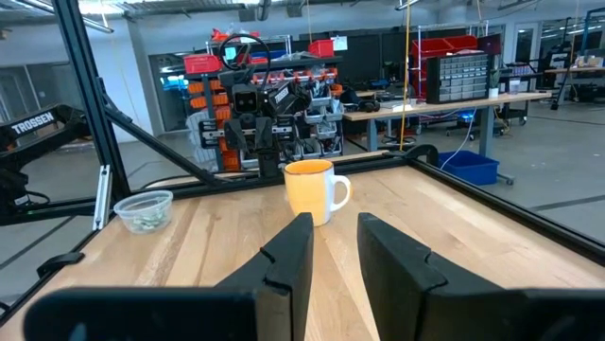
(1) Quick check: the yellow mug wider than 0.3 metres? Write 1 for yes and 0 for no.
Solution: 0
